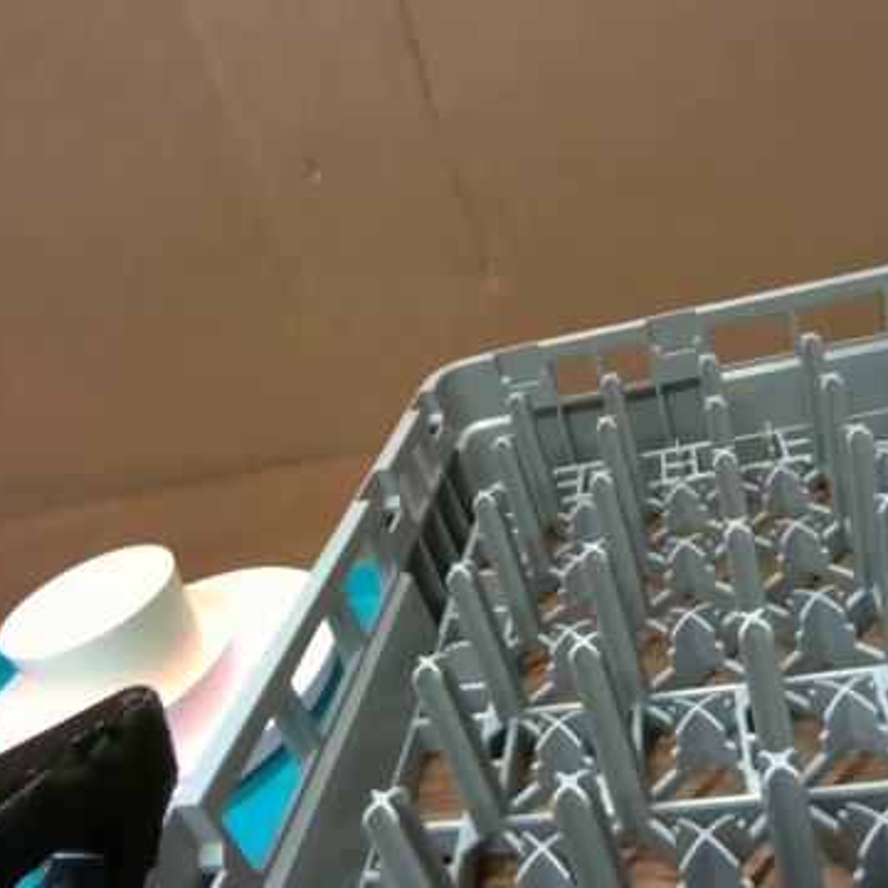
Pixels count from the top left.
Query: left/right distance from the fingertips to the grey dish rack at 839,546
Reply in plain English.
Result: Seen from the wrist camera, the grey dish rack at 839,546 is offset from the fingertips by 13.7 centimetres right.
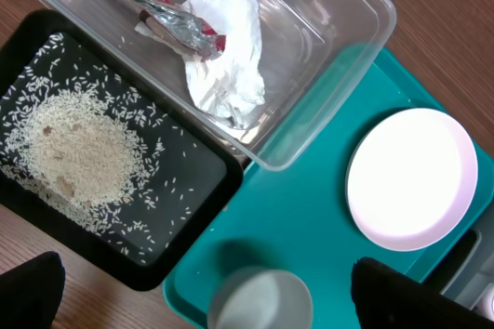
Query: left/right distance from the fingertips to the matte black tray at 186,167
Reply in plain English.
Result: Seen from the wrist camera, the matte black tray at 186,167 is offset from the fingertips by 2.8 centimetres left.
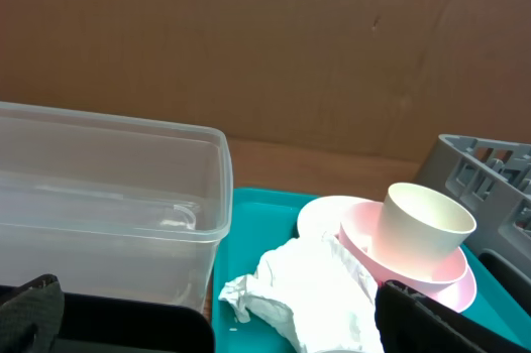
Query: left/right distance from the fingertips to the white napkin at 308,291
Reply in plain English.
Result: Seen from the wrist camera, the white napkin at 308,291 is offset from the fingertips by 7.1 centimetres right.
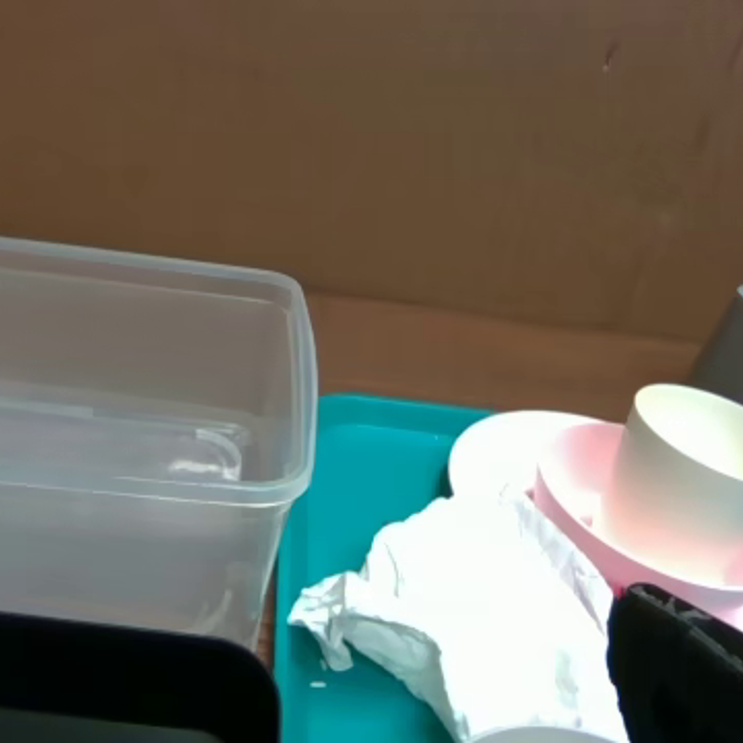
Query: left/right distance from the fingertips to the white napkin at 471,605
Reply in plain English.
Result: Seen from the wrist camera, the white napkin at 471,605 is offset from the fingertips by 7.1 centimetres right.
